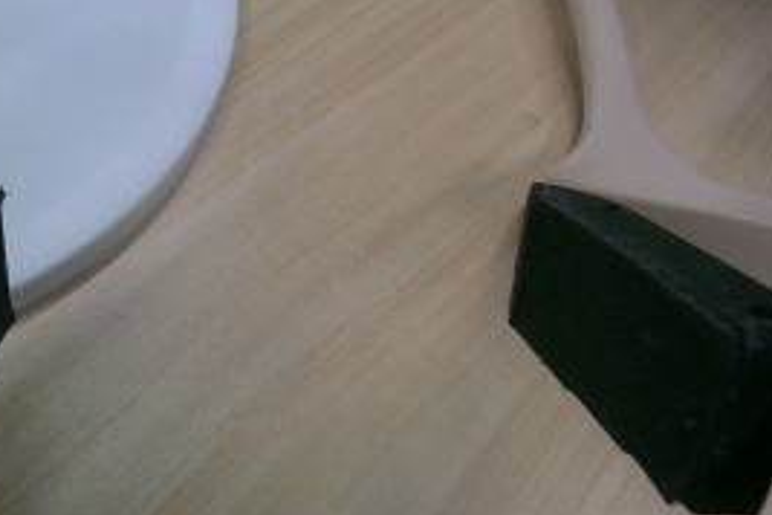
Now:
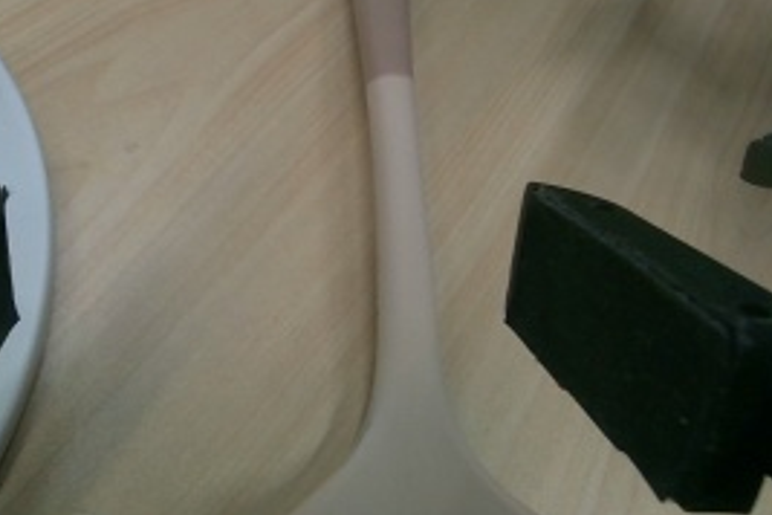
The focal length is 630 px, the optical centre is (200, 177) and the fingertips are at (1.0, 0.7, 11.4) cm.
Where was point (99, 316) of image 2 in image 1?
[268, 90]
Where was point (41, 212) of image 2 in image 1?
[231, 5]
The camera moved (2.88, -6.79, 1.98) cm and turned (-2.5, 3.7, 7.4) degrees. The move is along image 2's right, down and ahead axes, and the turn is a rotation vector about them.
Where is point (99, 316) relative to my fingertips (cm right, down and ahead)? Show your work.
In image 1: (268, 90)
Lens distortion: small
Without the rotation = (268, 90) rotated by (2.5, -3.7, -7.4) degrees = (214, 57)
Disparity in y = 57 - 316 = -259 px
Pixels from centre = 57 - 177 = -120 px
Depth = (focal length * move down - pixels from centre * move ahead) / disparity = (630 * (-6.79) - (-120) * 1.98) / (-259) = (-4277.7 - (-237.6)) / (-259) = -4040.1 / (-259) = 15.6 cm
Right of the camera = (x - centre x) * depth / focal length = (99 - 200) * 15.6 / 630 = -2.5 cm
Down from the camera = (y - centre y) * depth / focal length = (316 - 177) * 15.6 / 630 = 3.4 cm
From the fingertips = (right, down, depth) - fingertips = (-2.5, 3.4, 15.6) - (1.0, 0.7, 11.4) = (-3.5, 2.7, 4.2) cm
Would the fingertips close on that exact spot? no
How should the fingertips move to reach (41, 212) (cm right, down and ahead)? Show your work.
In image 1: (231, 5)
Lens distortion: small
Without the rotation = (231, 5) rotated by (2.5, -3.7, -7.4) degrees = (166, -25)
Disparity in y = -25 - 212 = -237 px
Pixels from centre = -25 - 177 = -202 px
Depth = (focal length * move down - pixels from centre * move ahead) / disparity = (630 * (-6.79) - (-202) * 1.98) / (-237) = (-4277.7 - (-399.96)) / (-237) = -3877.74 / (-237) = 16.4 cm
Right of the camera = (x - centre x) * depth / focal length = (41 - 200) * 16.4 / 630 = -4.1 cm
Down from the camera = (y - centre y) * depth / focal length = (212 - 177) * 16.4 / 630 = 0.9 cm
From the fingertips = (right, down, depth) - fingertips = (-4.1, 0.9, 16.4) - (1.0, 0.7, 11.4) = (-5.1, 0.2, 5.0) cm
Would the fingertips close on that exact spot? no
